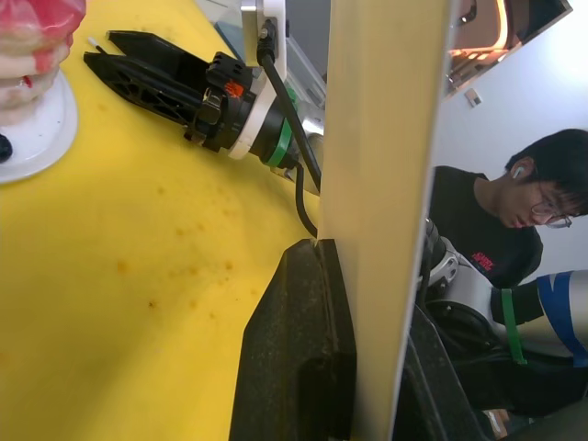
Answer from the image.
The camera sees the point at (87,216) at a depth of 17.3 cm.
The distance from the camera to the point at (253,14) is 20.6 cm.
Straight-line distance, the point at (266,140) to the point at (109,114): 10.1 cm.
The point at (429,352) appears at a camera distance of 6.2 cm.
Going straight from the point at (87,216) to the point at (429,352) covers 16.7 cm.
